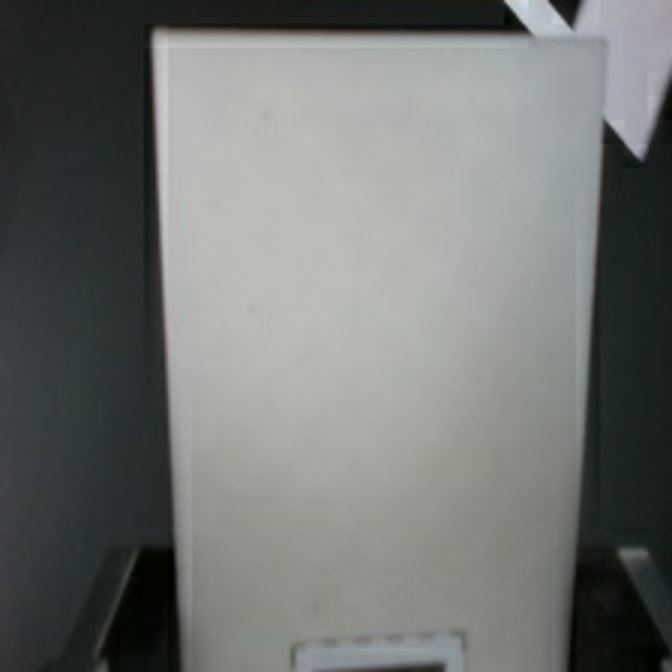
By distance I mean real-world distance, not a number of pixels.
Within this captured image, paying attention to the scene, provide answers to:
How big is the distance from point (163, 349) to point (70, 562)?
0.07 m

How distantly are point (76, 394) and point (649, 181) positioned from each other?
277 mm

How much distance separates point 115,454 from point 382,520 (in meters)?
0.18

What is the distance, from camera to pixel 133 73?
0.20 m

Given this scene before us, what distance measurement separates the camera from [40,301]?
207 millimetres

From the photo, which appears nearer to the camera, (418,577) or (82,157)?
(418,577)

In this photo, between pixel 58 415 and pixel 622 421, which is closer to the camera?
pixel 58 415

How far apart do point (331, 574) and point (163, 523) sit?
0.17m

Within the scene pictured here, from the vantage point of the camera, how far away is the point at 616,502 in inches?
9.76

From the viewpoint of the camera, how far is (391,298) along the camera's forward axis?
0.219ft

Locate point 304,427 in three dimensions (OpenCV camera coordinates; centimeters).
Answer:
(-0.5, 0.8, 6.8)

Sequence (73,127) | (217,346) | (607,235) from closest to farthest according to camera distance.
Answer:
(217,346)
(73,127)
(607,235)

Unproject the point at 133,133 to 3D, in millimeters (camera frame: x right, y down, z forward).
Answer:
(-90, -48, 206)

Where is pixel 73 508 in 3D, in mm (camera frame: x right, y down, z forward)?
(-122, 46, 216)

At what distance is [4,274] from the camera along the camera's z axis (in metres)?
0.20

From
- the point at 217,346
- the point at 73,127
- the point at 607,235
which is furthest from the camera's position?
the point at 607,235

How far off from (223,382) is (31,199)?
18.2cm

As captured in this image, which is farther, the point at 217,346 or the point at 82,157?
the point at 82,157

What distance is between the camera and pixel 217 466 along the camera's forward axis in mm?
68

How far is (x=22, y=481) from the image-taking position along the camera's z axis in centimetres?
21.3

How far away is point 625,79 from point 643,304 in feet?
0.21

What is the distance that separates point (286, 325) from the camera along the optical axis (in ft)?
0.22

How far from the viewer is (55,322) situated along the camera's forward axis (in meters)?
0.21
